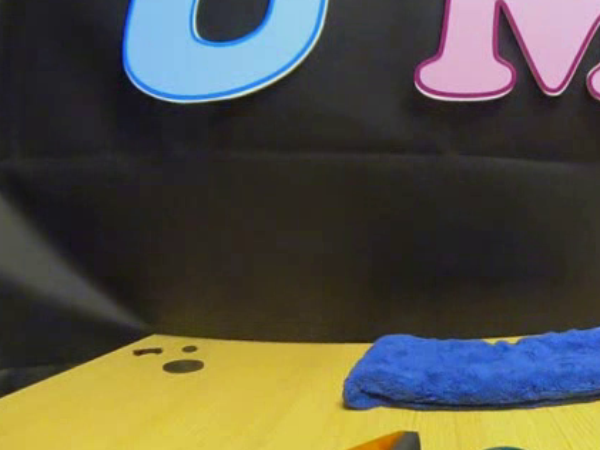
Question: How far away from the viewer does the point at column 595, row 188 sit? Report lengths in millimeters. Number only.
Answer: 494

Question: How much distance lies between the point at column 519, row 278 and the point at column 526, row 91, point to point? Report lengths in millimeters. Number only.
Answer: 275

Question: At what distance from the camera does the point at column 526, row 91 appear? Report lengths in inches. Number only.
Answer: 19.7

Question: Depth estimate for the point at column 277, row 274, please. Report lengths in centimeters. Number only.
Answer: 62.6

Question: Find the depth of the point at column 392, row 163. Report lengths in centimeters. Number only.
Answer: 55.8

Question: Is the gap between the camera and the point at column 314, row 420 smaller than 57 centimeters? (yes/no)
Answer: Yes.

